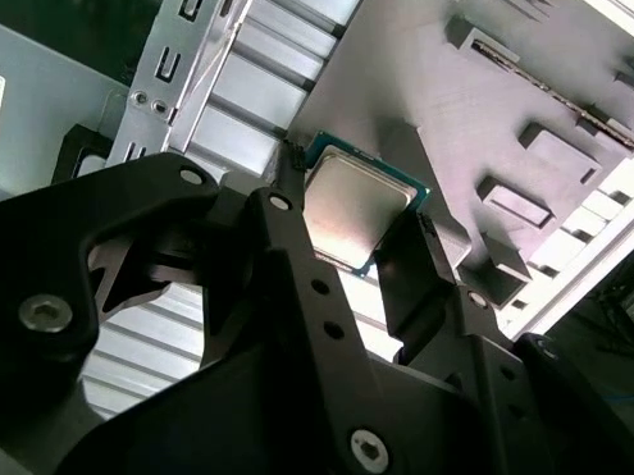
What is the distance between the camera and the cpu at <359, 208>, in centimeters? Roughly 14.9 cm
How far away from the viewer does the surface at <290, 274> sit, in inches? Roughly 3.5 in
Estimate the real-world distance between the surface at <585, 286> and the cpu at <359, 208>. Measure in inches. Roughly 14.2 in
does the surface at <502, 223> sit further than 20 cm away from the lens Yes
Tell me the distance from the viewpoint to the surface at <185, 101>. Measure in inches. Roughly 7.1 in
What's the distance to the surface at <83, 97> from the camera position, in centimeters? Roughly 18.6 cm
